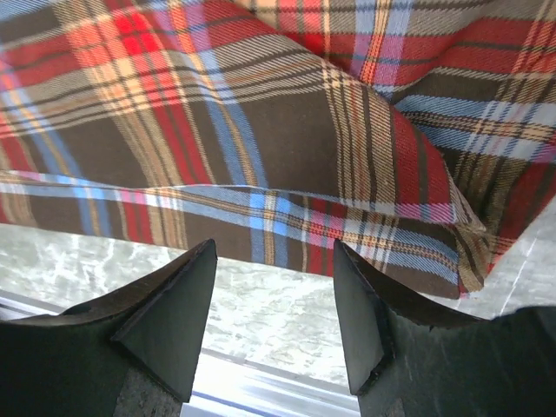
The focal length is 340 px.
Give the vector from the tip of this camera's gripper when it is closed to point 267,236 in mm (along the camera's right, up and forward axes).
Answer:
(-5, 2, 40)

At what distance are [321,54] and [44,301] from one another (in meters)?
0.328

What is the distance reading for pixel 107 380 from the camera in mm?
63

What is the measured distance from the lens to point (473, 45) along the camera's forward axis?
12.3cm

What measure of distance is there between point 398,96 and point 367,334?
97mm

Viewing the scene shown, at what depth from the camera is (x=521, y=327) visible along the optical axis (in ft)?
0.112

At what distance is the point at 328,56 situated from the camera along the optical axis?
5.27 inches

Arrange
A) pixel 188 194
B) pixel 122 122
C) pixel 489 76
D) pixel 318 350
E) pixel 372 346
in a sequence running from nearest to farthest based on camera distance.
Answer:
pixel 372 346 → pixel 489 76 → pixel 122 122 → pixel 188 194 → pixel 318 350

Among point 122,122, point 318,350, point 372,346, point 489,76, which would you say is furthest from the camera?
point 318,350

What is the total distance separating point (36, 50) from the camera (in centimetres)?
15.6

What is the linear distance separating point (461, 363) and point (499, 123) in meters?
0.122

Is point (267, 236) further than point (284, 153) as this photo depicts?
Yes

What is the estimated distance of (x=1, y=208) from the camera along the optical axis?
0.237m

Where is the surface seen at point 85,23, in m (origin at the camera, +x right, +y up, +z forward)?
(-0.085, 0.078, 0.144)

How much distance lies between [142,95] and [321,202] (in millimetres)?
99

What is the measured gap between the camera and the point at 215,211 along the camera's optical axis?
190 millimetres

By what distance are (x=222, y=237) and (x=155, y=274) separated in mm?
94

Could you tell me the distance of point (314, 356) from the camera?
0.249m

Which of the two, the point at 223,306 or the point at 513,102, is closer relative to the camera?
the point at 513,102

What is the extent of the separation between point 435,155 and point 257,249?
107 mm

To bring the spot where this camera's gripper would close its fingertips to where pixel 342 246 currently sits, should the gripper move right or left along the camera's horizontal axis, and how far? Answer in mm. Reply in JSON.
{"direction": "right", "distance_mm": 28}

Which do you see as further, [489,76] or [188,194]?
[188,194]

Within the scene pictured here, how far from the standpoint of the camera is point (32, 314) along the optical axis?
1.073ft

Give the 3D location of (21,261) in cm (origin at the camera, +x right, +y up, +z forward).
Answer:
(-22.3, -4.7, 28.5)

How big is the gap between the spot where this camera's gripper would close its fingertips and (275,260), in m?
0.048

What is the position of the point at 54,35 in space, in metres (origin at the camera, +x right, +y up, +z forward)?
(-0.102, 0.076, 0.149)

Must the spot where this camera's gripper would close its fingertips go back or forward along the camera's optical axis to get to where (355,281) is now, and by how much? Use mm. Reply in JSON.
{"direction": "back", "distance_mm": 51}
